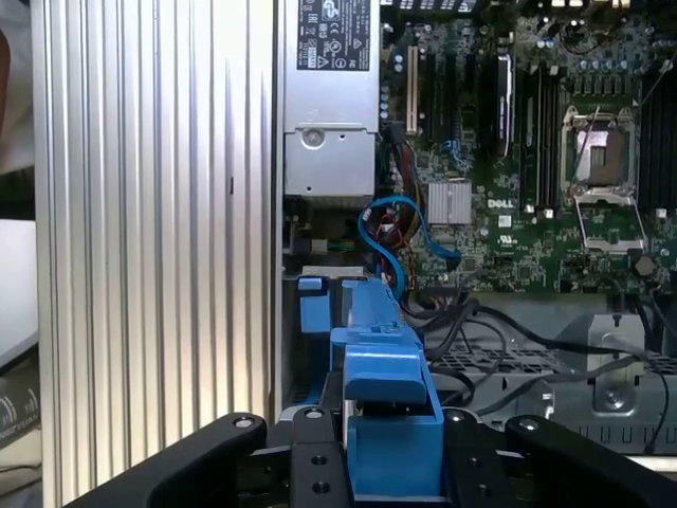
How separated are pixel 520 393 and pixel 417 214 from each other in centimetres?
17.1

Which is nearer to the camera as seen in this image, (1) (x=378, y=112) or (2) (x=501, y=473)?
(2) (x=501, y=473)

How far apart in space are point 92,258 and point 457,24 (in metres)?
0.453

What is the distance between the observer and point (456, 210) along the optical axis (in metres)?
0.425

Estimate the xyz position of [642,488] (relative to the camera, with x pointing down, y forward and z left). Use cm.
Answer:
(4.6, 8.4, -6.2)

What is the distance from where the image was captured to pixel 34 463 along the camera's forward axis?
21.26 inches

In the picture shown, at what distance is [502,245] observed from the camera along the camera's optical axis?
17.06 inches

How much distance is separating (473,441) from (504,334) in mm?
368

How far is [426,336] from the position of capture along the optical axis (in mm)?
442

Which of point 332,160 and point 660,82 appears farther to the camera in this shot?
point 660,82

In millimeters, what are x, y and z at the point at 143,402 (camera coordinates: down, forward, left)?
(156, 454, 212)

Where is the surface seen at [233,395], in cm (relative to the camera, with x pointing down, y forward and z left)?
(14.9, 45.8, 11.4)

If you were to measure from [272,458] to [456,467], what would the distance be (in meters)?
0.046

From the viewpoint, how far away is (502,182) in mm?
429

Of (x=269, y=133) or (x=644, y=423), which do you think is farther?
(x=269, y=133)

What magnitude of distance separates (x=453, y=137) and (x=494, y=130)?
6.5 centimetres

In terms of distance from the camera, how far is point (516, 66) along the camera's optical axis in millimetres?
411

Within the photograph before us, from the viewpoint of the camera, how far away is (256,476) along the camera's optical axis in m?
0.107

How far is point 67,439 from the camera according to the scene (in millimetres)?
457

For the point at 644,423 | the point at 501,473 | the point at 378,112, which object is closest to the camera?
the point at 501,473

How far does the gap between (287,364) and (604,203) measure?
0.361m

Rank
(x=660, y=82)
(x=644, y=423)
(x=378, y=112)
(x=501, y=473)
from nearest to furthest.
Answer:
1. (x=501, y=473)
2. (x=378, y=112)
3. (x=644, y=423)
4. (x=660, y=82)

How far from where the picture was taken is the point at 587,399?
358 mm
